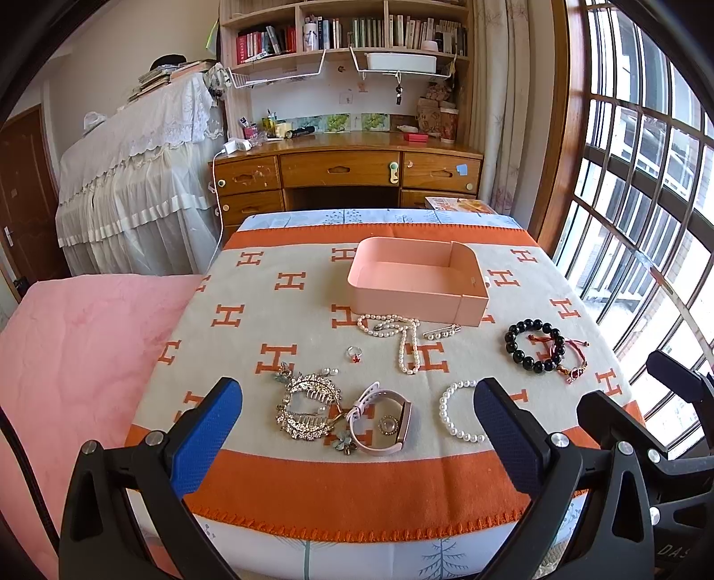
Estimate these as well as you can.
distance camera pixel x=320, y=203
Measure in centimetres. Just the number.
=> 127.5
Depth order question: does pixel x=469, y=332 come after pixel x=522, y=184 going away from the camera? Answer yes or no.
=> no
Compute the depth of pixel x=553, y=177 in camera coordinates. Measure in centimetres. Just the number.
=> 67.8
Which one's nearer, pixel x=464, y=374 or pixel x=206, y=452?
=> pixel x=206, y=452
